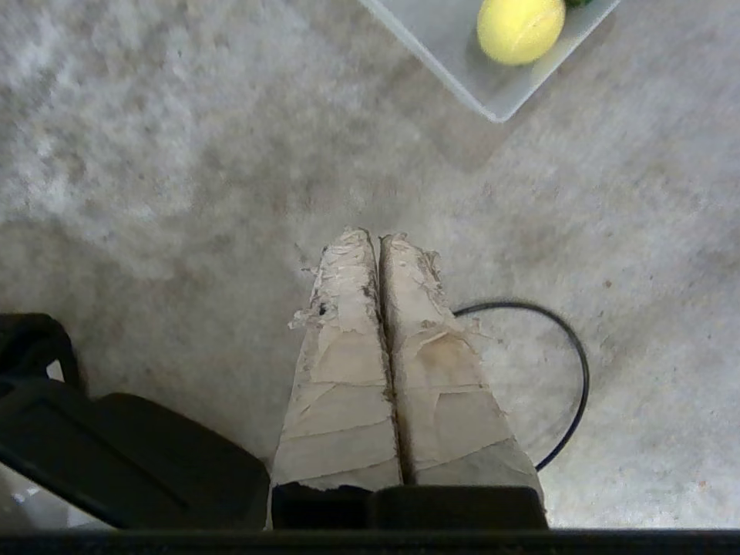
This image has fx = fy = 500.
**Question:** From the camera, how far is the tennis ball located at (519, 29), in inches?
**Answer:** Around 15.4 inches.

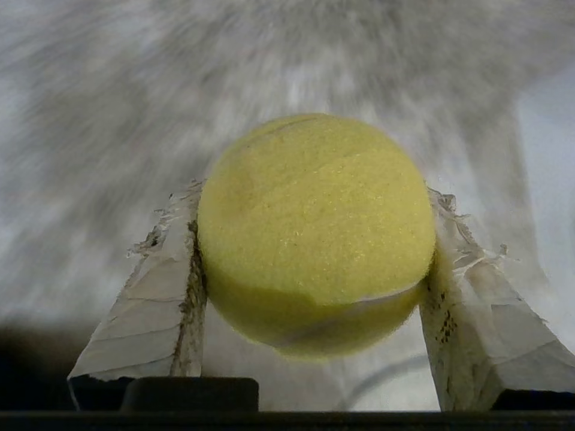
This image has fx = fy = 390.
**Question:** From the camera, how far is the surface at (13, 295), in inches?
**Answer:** Around 14.4 inches.

